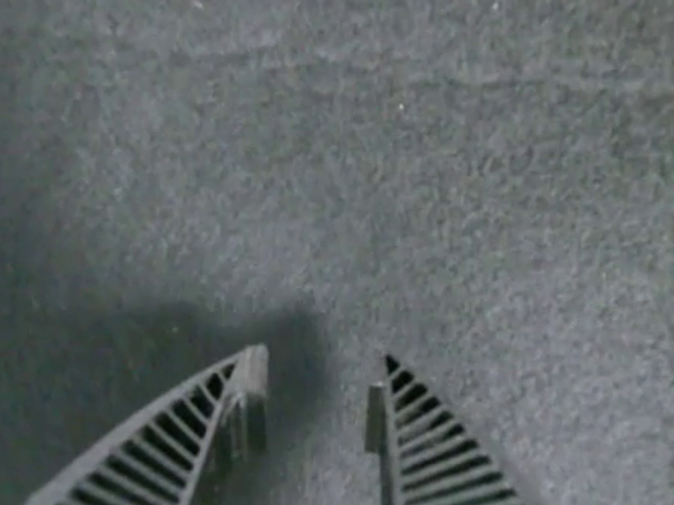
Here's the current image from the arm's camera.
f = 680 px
The spot at pixel (155, 87) is at a depth of 166 millimeters.
The spot at pixel (153, 170) is at a depth of 160 millimeters.
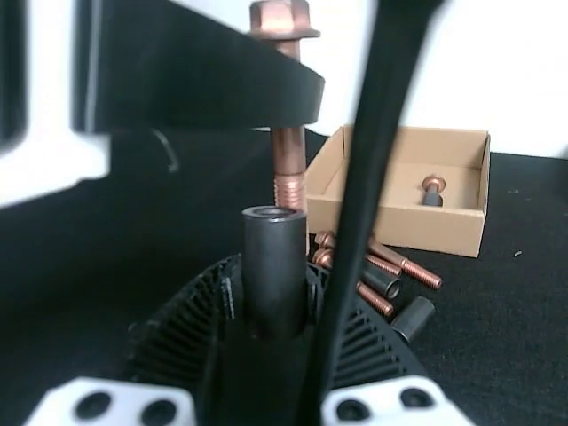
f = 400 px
The spot at pixel (27, 374) is at a depth of 271 millimeters.
The spot at pixel (182, 170) is at a depth of 486 millimeters.
